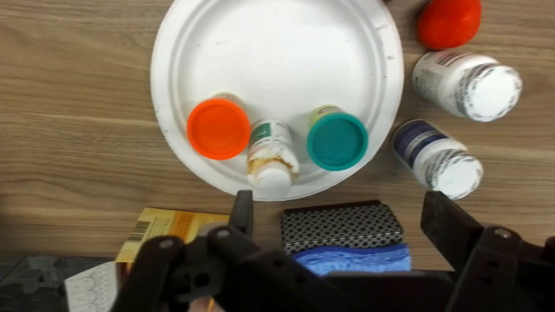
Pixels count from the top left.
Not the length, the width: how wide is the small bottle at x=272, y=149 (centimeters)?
about 3.9 centimeters

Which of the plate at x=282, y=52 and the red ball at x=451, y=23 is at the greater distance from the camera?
the plate

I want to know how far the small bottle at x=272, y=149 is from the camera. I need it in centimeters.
about 24.1 centimeters

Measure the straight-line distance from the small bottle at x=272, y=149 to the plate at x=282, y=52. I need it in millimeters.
about 98 millimeters

